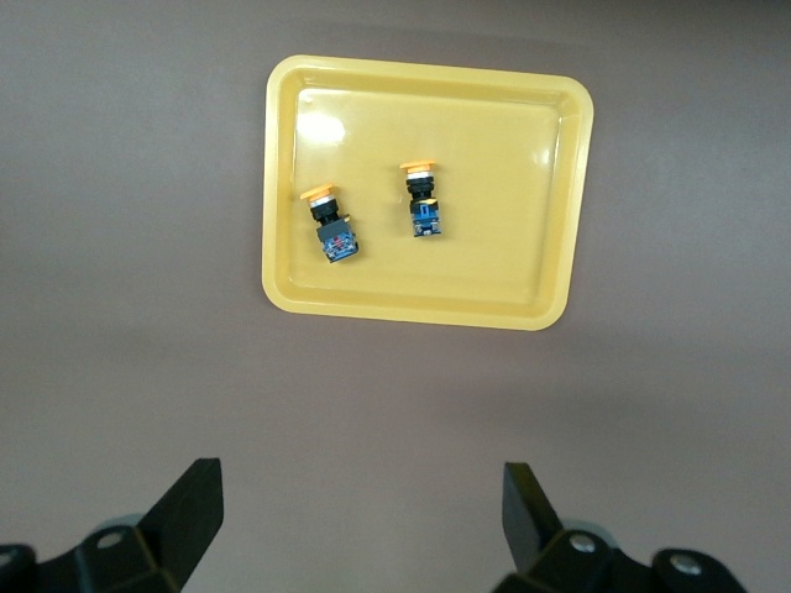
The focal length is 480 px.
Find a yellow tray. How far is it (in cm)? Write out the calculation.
Pixel: (286, 185)
Edges: (265, 181), (579, 206)
Size in the image = sqrt((579 - 265)^2 + (206 - 181)^2) = 315 px
Physical size ≈ 33.4 cm
Depth = focal length * physical size / size in the image = 480 * 33.4 / 315 = 50.9 cm
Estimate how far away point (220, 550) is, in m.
0.614
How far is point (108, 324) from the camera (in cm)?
55.8
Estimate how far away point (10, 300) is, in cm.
55.3
